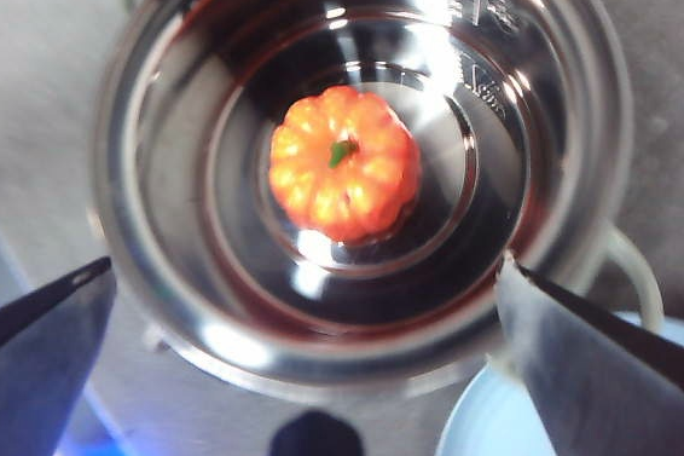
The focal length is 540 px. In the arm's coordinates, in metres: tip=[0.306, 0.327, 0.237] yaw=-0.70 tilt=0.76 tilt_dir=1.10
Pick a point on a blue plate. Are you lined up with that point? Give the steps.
Blue plate: at (493, 422)
Where the gripper would land if lowered vertically: (377, 334)
Offset right in the picture ≈ 0.063 m
Offset up in the picture ≈ -0.047 m
Picture right, in the arm's axes = (cos(yaw), sin(yaw)) = (cos(-0.70), sin(-0.70)) = (0.765, -0.644)
Picture up, in the arm's axes = (-sin(yaw), cos(yaw)) = (0.644, 0.765)
Move = offset right · picture right + offset up · picture up = 0.063 · (0.765, -0.644) + (-0.047) · (0.644, 0.765) = (0.018, -0.077) m
New position = tip + move = (0.306, 0.327) + (0.018, -0.077) = (0.324, 0.250) m
Length of the move = √(0.018² + (-0.077)²) = 0.079 m
Lined up (within 0.02 m)? 0.079 ≥ 0.02, so no
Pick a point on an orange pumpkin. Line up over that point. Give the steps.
Orange pumpkin: at (345, 168)
Where the gripper would land if lowered vertically: (377, 334)
Offset right in the picture ≈ -0.004 m
Offset up in the picture ≈ 0.068 m
Picture right, in the arm's axes = (cos(yaw), sin(yaw)) = (cos(-0.70), sin(-0.70)) = (0.765, -0.644)
Picture up, in the arm's axes = (-sin(yaw), cos(yaw)) = (0.644, 0.765)
Move = offset right · picture right + offset up · picture up = -0.004 · (0.765, -0.644) + 0.068 · (0.644, 0.765) = (0.041, 0.055) m
New position = tip + move = (0.306, 0.327) + (0.041, 0.055) = (0.347, 0.382) m
Length of the move = √(0.041² + 0.055²) = 0.069 m
Lined up to begin with (within 0.02 m)? 0.069 ≥ 0.02, so no
